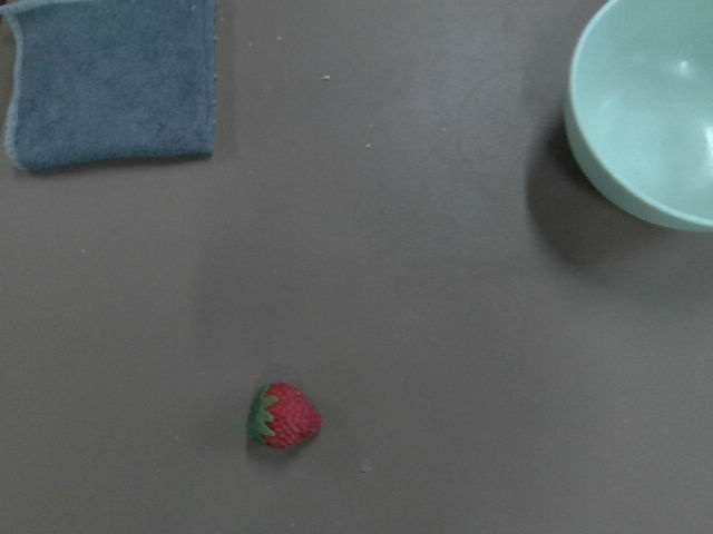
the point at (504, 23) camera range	32cm
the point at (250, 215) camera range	30cm
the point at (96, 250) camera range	30cm
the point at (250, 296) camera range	29cm
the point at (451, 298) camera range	28cm
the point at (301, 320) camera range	28cm
